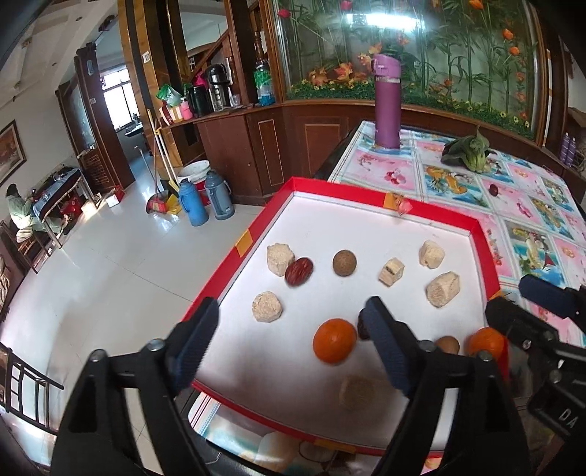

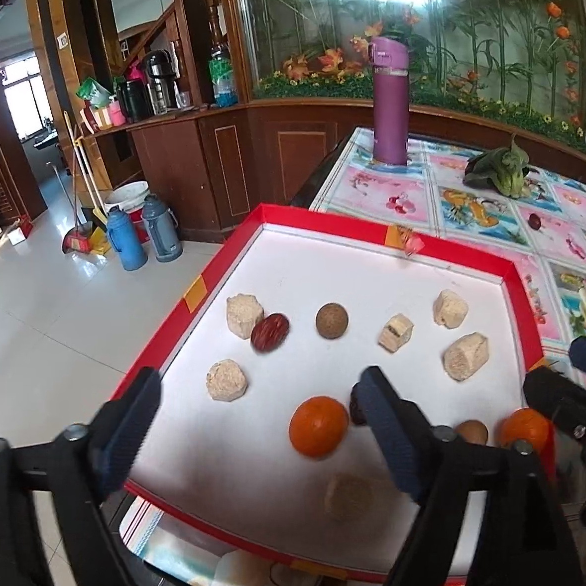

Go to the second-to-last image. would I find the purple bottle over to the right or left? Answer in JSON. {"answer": "right"}
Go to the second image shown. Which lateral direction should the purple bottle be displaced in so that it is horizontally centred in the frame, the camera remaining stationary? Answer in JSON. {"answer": "left"}
